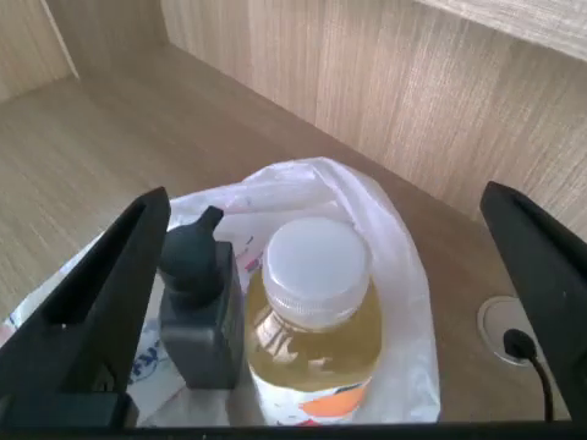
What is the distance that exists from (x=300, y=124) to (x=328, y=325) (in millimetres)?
356

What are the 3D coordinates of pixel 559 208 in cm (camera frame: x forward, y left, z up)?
(31.5, -21.1, 0.9)

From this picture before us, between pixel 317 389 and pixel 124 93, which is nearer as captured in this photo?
pixel 317 389

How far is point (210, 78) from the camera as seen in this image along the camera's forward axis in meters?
0.537

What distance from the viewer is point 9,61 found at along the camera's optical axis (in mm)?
475

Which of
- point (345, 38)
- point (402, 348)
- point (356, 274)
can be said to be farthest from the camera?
point (345, 38)

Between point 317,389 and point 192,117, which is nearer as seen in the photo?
point 317,389

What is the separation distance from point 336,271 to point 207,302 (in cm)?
10.3

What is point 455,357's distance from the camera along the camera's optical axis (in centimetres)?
31.5

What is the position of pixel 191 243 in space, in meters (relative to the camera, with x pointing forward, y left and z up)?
(0.207, 0.053, -0.012)

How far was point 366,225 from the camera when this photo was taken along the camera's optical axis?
0.890 feet

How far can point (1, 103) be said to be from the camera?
49.4 cm

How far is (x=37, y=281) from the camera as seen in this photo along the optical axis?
13.54 inches

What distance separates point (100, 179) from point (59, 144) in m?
0.083

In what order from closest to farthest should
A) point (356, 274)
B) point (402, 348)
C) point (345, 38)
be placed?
point (356, 274) < point (402, 348) < point (345, 38)

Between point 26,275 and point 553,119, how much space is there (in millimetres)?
442

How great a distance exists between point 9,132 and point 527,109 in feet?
1.766

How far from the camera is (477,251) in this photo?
37.8 centimetres

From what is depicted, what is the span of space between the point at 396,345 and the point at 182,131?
35.2 cm

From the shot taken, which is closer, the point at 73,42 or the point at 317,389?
the point at 317,389

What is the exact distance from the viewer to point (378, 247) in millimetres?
269

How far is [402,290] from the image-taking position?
0.266m

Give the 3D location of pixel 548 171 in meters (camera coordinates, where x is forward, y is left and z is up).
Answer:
(0.305, -0.196, 0.037)
